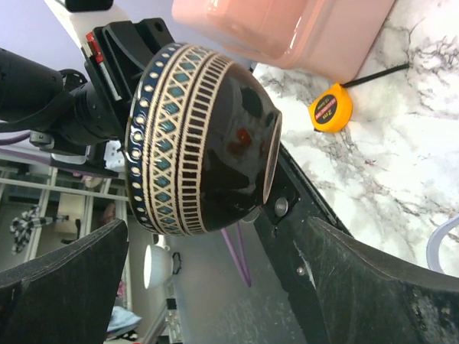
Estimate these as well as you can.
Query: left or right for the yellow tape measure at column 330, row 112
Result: right
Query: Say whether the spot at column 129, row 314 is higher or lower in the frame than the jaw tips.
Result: lower
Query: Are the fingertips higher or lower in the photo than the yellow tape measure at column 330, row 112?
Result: lower
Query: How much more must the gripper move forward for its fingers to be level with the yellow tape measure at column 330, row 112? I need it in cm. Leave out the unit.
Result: 24.0
